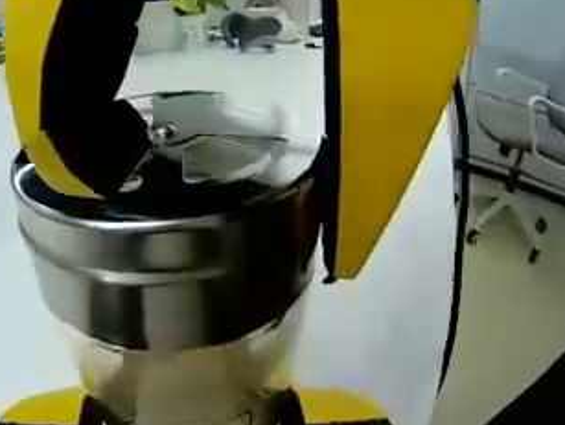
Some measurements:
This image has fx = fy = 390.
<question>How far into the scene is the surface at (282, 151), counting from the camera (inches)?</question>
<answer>2.7 inches</answer>
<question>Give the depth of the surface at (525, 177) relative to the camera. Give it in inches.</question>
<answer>78.4 inches</answer>
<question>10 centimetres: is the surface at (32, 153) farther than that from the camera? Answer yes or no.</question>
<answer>No</answer>
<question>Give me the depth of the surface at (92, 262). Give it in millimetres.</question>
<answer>51 millimetres</answer>
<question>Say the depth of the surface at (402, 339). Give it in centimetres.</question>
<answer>18.5 centimetres</answer>
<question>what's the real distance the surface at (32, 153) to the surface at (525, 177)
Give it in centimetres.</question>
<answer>246.8 centimetres</answer>
